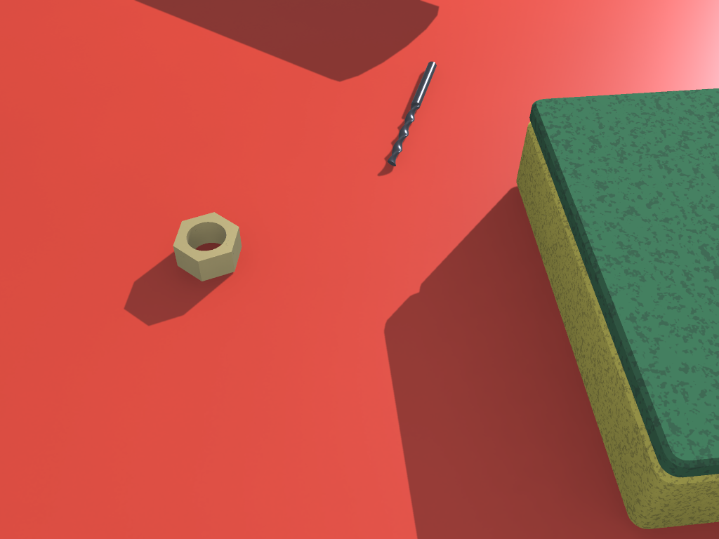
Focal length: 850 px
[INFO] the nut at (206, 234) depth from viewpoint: 238 mm
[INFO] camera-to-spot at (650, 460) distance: 172 mm
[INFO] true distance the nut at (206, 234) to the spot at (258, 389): 52 mm
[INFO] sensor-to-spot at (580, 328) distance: 208 mm
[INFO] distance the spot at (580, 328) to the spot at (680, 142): 59 mm
